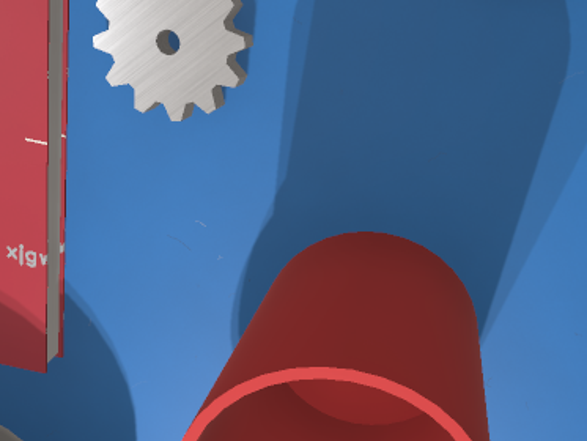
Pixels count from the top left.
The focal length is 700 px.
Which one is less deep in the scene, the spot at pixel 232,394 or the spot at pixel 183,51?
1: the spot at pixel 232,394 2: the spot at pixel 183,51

1

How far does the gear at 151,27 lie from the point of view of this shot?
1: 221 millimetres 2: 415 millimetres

1

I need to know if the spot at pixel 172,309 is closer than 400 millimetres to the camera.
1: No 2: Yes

2

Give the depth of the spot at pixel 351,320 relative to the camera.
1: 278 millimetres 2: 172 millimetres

2

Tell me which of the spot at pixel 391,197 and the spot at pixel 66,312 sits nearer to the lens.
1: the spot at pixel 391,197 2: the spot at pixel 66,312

1

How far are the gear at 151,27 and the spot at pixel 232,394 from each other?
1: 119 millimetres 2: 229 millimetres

1

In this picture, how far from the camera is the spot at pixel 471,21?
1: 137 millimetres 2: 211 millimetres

2

